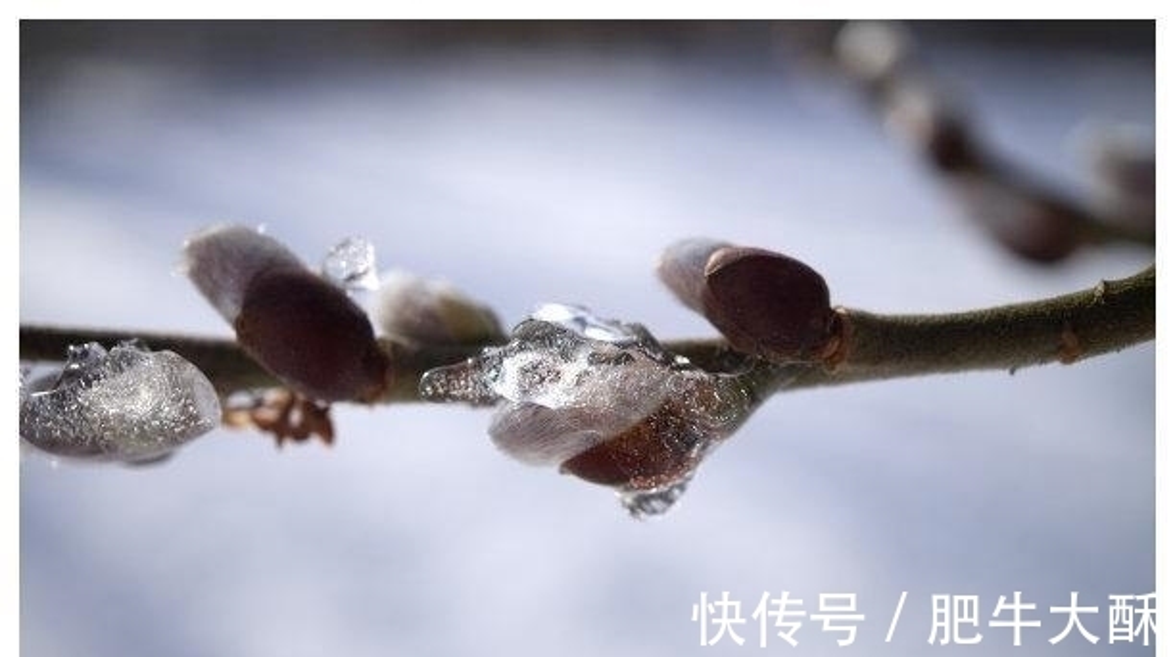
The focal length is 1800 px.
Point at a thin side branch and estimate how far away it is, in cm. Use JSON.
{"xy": [857, 352], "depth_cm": 10.7}
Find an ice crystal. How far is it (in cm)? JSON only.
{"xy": [598, 404], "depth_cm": 10.7}
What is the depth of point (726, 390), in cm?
10.7
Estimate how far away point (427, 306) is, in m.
0.118
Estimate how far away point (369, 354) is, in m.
0.112
